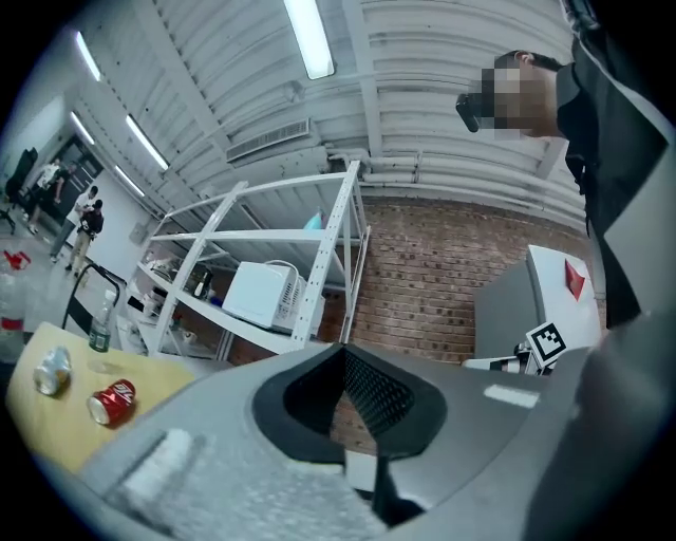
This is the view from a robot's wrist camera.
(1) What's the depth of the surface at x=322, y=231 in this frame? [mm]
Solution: 613 mm
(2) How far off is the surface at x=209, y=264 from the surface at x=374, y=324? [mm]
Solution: 2010 mm
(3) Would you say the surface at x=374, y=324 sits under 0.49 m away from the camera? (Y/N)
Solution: N
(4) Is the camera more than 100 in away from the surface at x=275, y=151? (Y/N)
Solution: N
